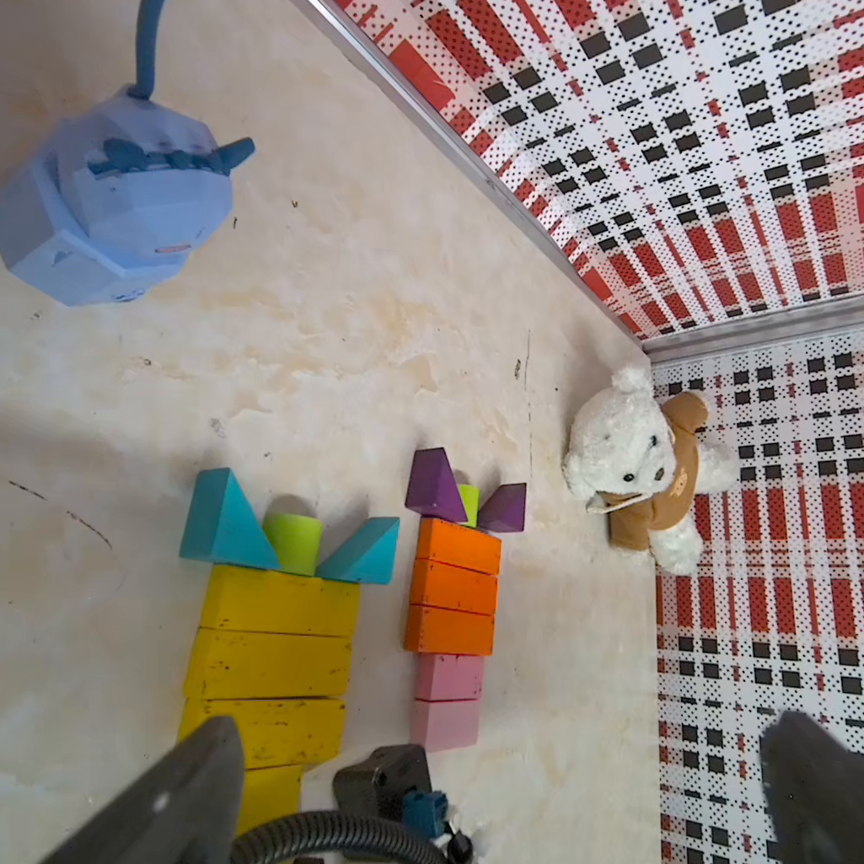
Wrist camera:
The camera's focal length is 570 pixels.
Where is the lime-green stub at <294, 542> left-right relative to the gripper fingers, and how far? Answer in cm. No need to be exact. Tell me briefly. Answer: Roughly 12 cm left for the lime-green stub at <294, 542>.
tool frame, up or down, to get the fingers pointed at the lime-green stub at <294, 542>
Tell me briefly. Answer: It's down.
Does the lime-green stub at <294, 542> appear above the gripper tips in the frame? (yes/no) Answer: Yes.
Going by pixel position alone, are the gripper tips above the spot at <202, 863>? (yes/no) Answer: Yes.
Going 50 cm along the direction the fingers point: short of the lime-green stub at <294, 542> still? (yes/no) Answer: No.
